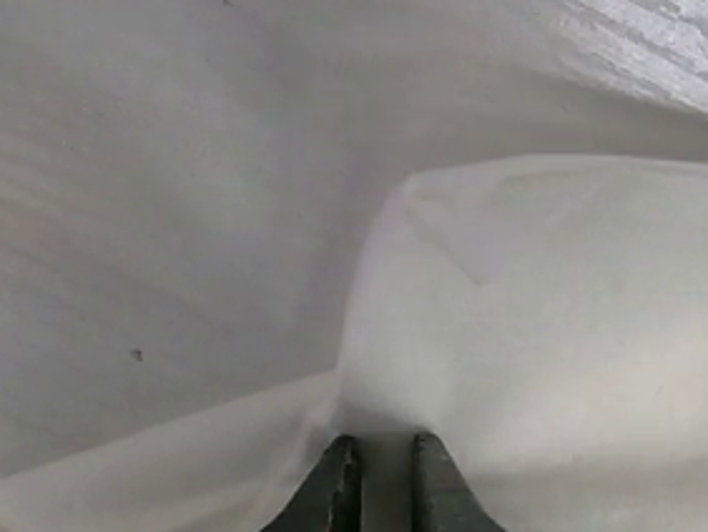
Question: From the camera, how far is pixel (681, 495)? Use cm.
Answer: 14.5

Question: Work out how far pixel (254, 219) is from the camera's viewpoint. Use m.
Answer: 0.134

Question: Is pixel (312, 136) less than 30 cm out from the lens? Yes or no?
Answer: Yes.

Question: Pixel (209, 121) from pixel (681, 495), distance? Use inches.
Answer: 3.5

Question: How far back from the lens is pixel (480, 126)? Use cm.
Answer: 12.5

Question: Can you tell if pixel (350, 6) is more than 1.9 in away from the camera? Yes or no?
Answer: Yes.

